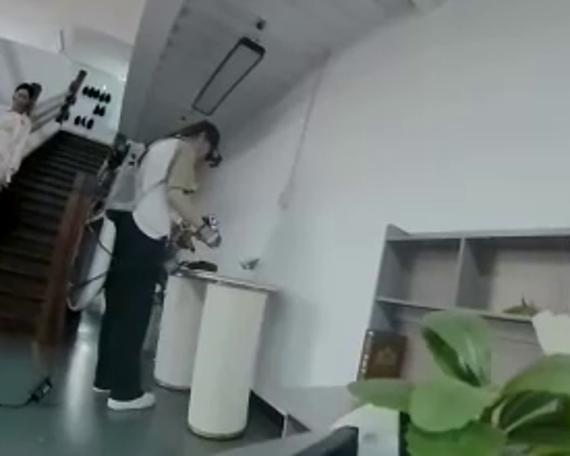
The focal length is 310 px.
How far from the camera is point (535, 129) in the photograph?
2.625 ft

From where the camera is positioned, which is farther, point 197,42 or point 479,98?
point 197,42

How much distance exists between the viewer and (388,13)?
1.84 metres

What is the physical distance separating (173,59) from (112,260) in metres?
2.19

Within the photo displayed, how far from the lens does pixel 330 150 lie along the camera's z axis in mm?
1838

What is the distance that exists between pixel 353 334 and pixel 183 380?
1.24 m

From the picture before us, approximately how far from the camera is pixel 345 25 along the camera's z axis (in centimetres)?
207.4

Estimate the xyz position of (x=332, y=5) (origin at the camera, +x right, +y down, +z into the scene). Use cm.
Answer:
(24.1, -150.9, 193.9)

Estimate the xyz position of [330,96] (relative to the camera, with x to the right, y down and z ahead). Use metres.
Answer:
(0.277, -0.898, 2.087)

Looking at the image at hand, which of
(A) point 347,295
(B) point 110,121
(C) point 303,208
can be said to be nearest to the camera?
(A) point 347,295

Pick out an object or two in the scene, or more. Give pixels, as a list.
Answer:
- flowers (558, 419)

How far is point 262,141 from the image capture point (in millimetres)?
2924

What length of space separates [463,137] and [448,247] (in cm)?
45.5

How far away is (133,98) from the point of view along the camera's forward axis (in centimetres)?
342.0

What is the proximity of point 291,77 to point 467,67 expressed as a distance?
188.8 cm

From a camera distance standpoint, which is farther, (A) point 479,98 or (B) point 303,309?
(B) point 303,309

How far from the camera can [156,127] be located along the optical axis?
13.997 ft

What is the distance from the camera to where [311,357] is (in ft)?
4.63
